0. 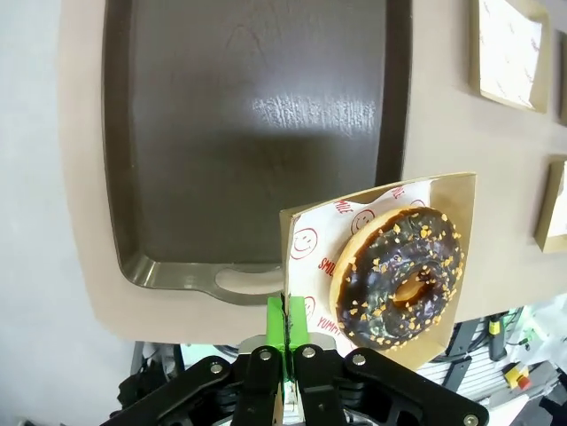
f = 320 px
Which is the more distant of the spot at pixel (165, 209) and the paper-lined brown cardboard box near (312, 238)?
the spot at pixel (165, 209)
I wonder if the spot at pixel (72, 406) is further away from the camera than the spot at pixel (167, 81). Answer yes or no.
yes
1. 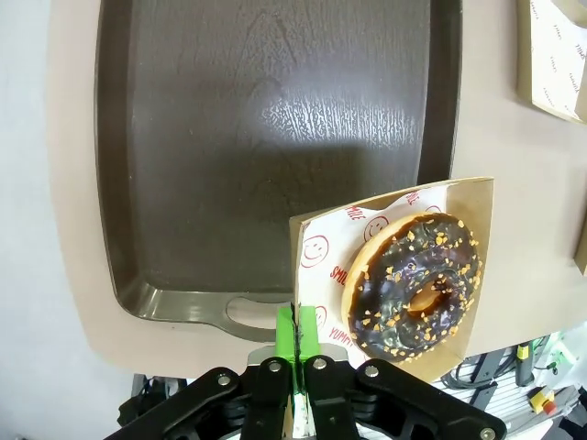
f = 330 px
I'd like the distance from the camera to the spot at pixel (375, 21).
231 mm
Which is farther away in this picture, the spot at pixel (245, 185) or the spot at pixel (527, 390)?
the spot at pixel (527, 390)
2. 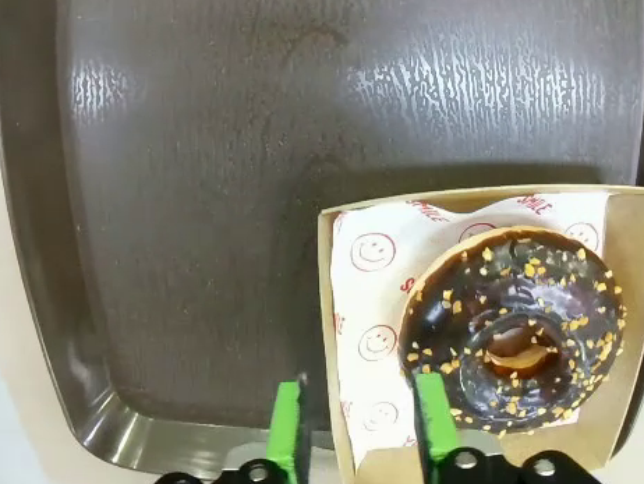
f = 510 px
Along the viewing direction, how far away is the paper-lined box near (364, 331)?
188 mm
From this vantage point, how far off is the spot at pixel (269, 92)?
189 mm
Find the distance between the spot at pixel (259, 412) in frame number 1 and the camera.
83 mm
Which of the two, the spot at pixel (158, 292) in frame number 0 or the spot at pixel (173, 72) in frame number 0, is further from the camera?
the spot at pixel (158, 292) in frame number 0
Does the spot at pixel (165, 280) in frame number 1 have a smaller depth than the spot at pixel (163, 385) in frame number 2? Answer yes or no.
no
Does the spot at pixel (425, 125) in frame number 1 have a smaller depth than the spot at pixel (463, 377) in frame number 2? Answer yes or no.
no
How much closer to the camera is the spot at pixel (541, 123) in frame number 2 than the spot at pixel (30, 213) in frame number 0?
118 mm
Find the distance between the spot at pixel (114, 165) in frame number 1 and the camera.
238 mm
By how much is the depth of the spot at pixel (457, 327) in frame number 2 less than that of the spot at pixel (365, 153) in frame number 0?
138 mm
